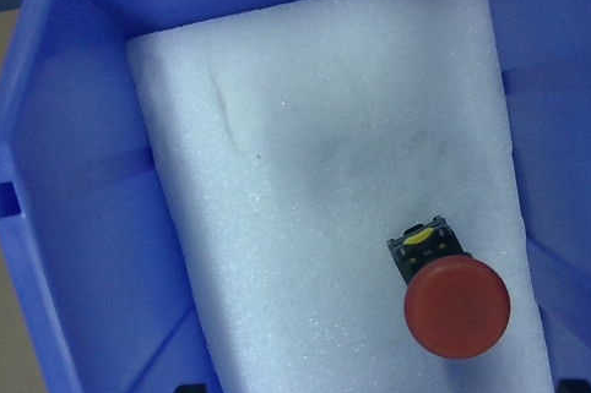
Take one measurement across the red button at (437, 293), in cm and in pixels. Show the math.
Physical size ≈ 3.5 cm
Opposite edges: (404, 306), (496, 272)
Size in the image = sqrt((496 - 404)^2 + (306 - 272)^2) = 98 px
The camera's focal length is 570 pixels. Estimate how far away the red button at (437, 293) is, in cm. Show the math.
Depth = focal length * physical size / size in the image = 570 * 3.5 / 98 = 20.4 cm
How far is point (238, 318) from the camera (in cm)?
28.3
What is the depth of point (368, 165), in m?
0.272
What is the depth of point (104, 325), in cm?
20.3
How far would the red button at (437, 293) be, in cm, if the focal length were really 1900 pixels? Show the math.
Depth = focal length * physical size / size in the image = 1900 * 3.5 / 98 = 67.9 cm
